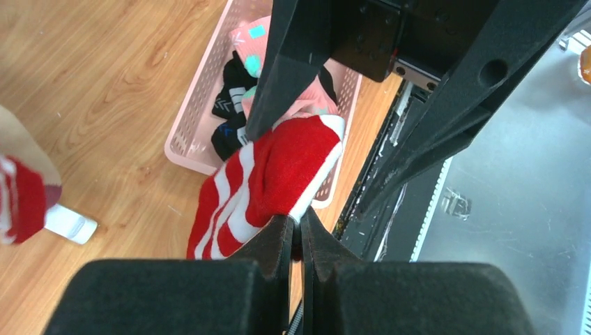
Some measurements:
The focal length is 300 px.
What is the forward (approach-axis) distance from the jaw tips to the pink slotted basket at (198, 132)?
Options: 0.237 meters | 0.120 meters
0.237 meters
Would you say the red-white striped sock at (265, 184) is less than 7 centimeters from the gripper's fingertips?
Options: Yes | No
Yes
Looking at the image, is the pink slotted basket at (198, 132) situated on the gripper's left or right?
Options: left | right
left
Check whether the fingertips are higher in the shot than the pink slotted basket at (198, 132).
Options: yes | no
no
